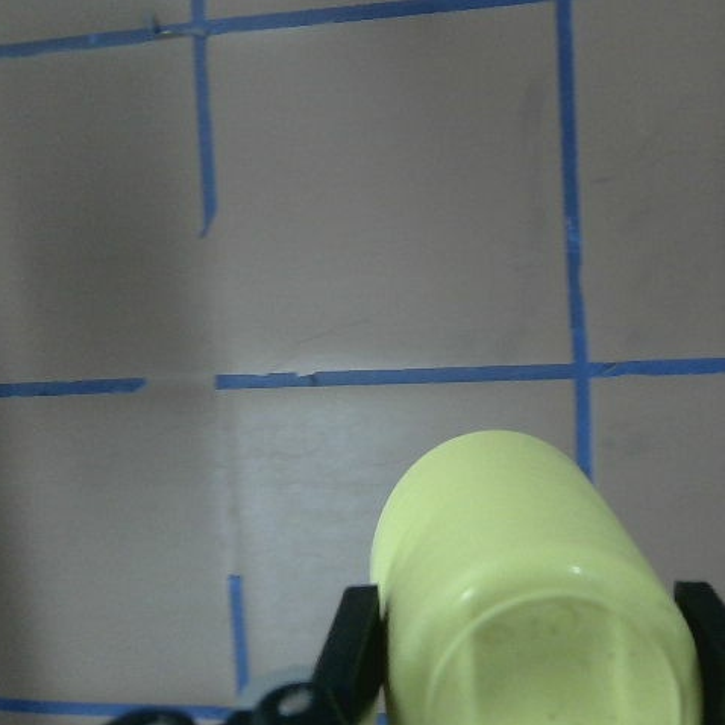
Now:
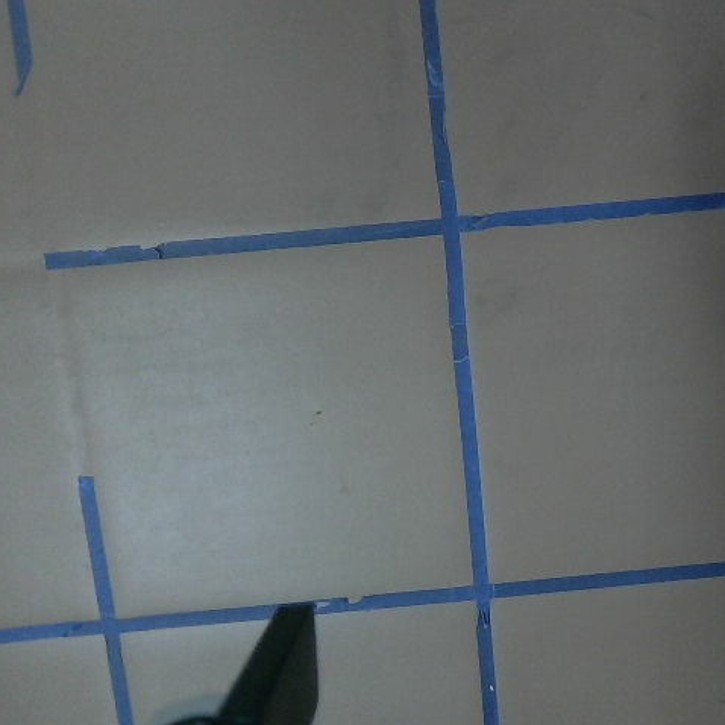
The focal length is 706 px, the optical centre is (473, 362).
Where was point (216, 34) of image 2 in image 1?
[376, 189]
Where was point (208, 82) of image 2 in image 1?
[367, 232]
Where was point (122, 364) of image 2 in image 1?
[273, 478]
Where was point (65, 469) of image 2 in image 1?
[219, 568]
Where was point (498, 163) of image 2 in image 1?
[631, 314]
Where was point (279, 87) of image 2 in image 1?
[430, 238]
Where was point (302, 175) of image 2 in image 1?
[445, 318]
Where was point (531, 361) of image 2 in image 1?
[654, 505]
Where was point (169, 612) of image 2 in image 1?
hidden
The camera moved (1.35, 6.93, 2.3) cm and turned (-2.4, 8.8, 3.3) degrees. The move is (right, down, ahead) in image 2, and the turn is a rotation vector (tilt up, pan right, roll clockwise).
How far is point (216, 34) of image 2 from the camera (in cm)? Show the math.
Same point in image 1: (376, 189)
Lens distortion: small
With the camera's turn undone = (376, 189) rotated by (2.4, -8.8, -3.3) degrees = (249, 160)
Parallax in y = 160 - 34 = 126 px
Pixels from centre = 160 - 362 = -202 px
Depth = (focal length * move down - pixels from centre * move ahead) / parallax = (706 * 6.93 - (-202) * 2.3) / 126 = (4892.58 - (-464.6)) / 126 = 5357.18 / 126 = 42.5 cm
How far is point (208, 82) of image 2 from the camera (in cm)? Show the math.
Same point in image 1: (367, 232)
Lens distortion: small
With the camera's turn undone = (367, 232) rotated by (2.4, -8.8, -3.3) degrees = (243, 206)
Parallax in y = 206 - 82 = 124 px
Pixels from centre = 206 - 362 = -156 px
Depth = (focal length * move down - pixels from centre * move ahead) / parallax = (706 * 6.93 - (-156) * 2.3) / 124 = (4892.58 - (-358.8)) / 124 = 5251.38 / 124 = 42.3 cm
